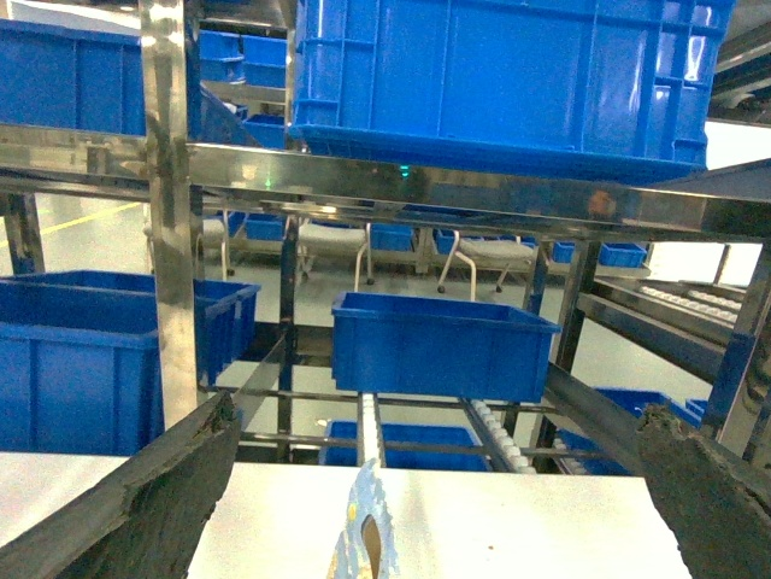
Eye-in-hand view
How far is the blue tray at pixel x=593, y=89 beyond where the jaws currently end, along the gripper axis? Use mm.
Answer: ~417 millimetres
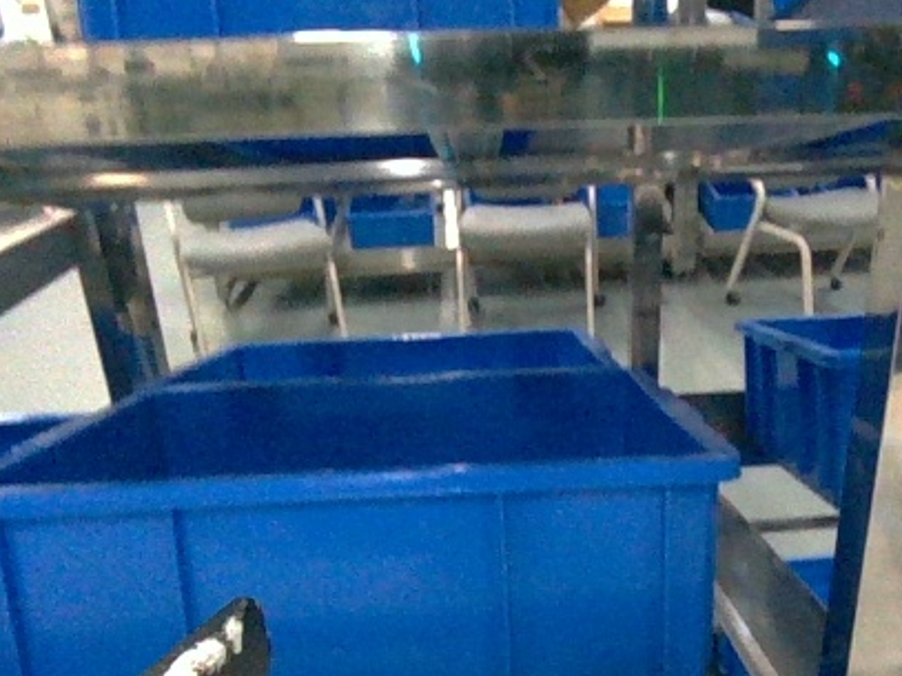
How far is the blue bin at pixel x=464, y=548 beyond where the jaws currently end, along the gripper axis? Use mm.
Answer: ~349 millimetres
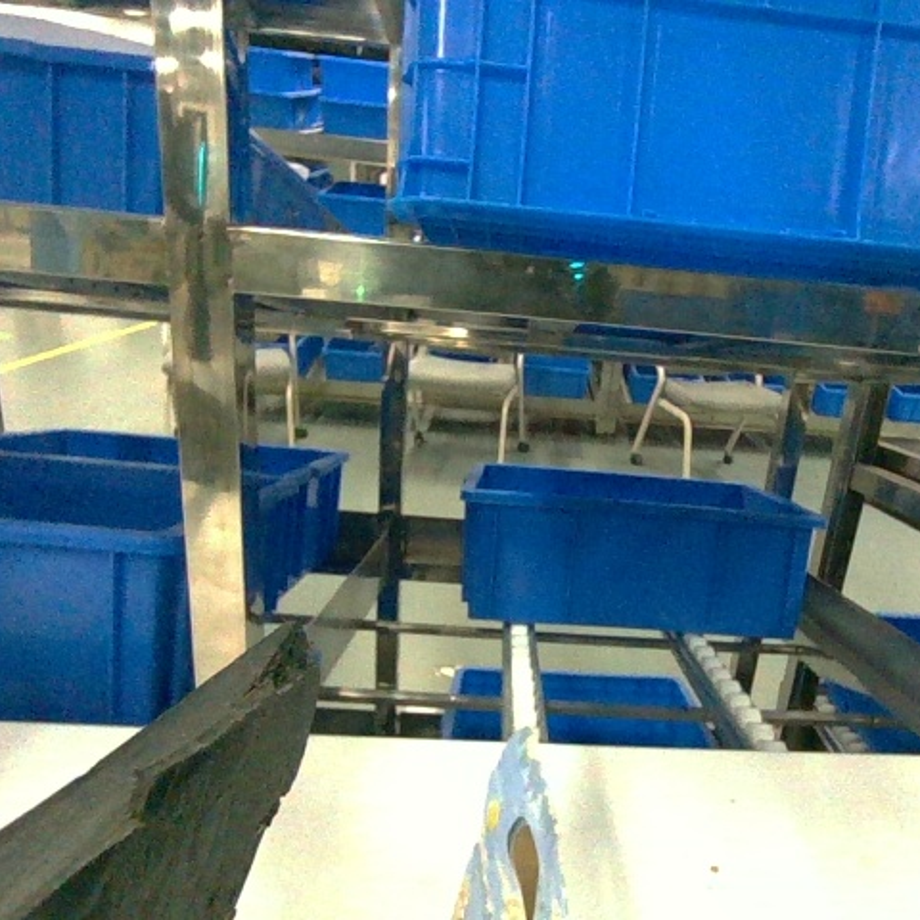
How far is the blue tray at pixel x=880, y=148 beyond where the jaws currently end, along the gripper axis? Use mm.
Answer: ~416 millimetres
